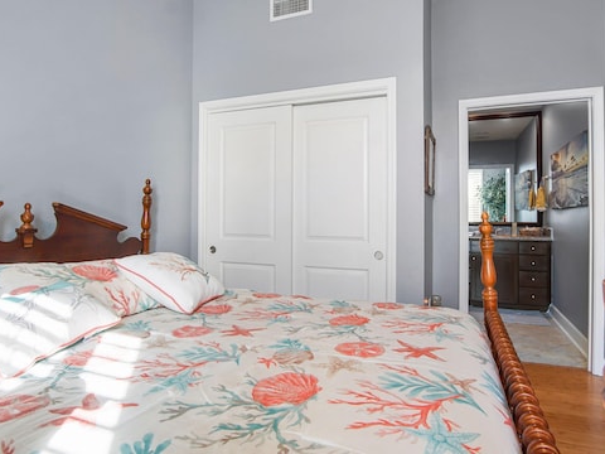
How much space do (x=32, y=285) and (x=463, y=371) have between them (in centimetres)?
142

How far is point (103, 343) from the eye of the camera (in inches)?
49.2

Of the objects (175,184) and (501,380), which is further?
(175,184)

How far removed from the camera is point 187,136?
10.4 feet

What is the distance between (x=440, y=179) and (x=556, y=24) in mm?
1419

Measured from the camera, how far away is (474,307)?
508cm

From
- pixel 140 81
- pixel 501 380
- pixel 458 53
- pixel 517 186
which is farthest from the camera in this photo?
pixel 517 186

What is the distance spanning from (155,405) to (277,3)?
2.95 metres

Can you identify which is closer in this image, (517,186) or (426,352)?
(426,352)

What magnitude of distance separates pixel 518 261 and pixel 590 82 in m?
2.57

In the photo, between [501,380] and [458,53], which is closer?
[501,380]

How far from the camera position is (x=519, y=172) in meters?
5.56

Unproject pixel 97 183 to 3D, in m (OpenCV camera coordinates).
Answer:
(-1.21, -0.26, 2.35)

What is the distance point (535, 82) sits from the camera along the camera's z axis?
115 inches

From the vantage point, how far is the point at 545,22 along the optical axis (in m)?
2.89

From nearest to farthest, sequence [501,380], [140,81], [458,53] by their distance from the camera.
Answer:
[501,380], [140,81], [458,53]

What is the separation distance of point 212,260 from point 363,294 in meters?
1.28

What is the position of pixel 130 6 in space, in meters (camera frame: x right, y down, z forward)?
(-1.12, -1.44, 2.58)

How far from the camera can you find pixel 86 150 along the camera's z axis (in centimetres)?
226

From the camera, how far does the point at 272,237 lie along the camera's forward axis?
3.01 m

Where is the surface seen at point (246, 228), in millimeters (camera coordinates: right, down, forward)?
(-442, 14, 3098)

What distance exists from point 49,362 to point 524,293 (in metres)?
5.08

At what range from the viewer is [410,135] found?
258 centimetres
